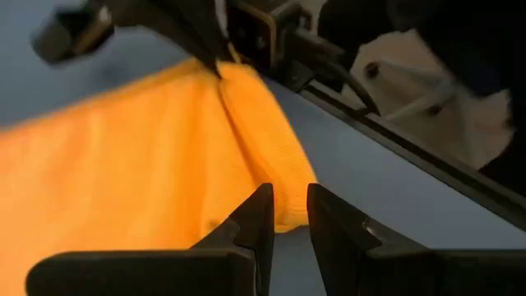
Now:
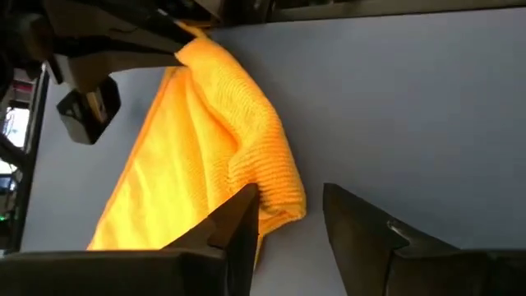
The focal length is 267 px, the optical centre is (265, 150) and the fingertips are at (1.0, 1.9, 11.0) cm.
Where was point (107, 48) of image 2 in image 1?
[167, 12]
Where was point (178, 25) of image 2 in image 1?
[228, 46]
